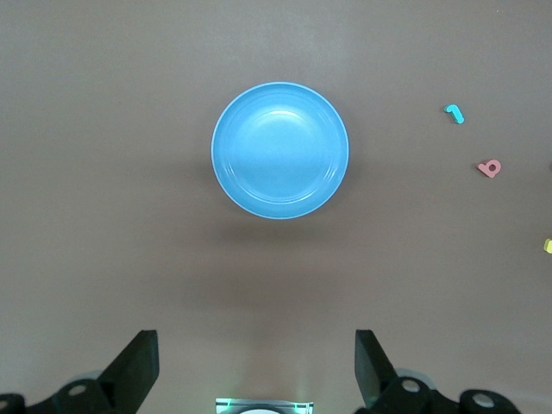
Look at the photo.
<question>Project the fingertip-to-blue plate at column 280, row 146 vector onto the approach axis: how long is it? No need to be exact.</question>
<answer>About 14 inches.</answer>
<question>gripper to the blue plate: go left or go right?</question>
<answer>Right.</answer>
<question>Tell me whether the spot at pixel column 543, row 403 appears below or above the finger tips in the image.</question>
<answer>Below.</answer>
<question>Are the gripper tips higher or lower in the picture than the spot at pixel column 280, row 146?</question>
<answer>Lower.</answer>
